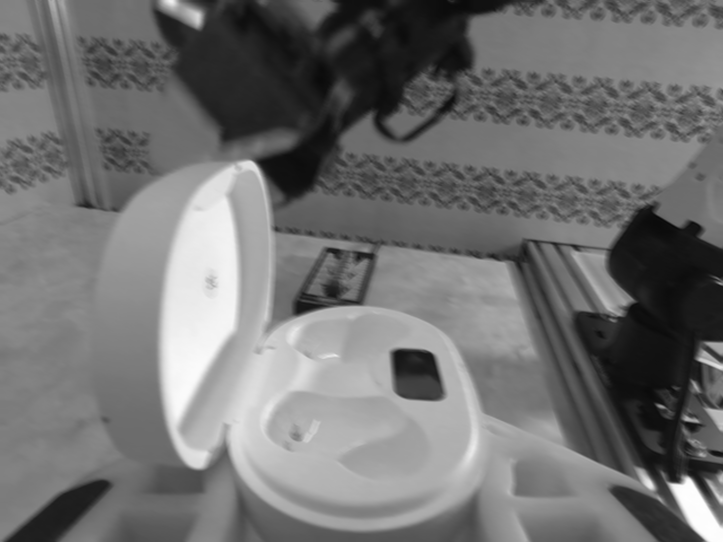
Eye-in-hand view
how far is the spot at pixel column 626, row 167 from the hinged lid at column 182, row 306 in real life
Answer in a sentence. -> My estimate is 27.7 inches.
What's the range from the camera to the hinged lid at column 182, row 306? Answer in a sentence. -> It's 2.7 inches away.
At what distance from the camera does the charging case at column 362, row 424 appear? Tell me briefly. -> 2.6 inches or so.
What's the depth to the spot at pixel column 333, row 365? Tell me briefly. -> Approximately 3.2 inches.
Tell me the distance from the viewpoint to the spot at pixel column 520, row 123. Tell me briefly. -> Estimated at 24.2 inches.
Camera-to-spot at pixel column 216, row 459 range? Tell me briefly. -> Depth: 2.6 inches.
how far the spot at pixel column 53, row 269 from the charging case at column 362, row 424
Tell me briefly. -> Straight line: 22.6 inches.
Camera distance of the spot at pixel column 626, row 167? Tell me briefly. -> Somewhere near 24.4 inches.
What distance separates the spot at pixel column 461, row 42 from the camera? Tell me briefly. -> Approximately 10.7 inches.
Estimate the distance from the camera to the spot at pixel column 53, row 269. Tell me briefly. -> Around 20.4 inches.
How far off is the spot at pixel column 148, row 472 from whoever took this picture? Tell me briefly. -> Looks like 2.5 inches.
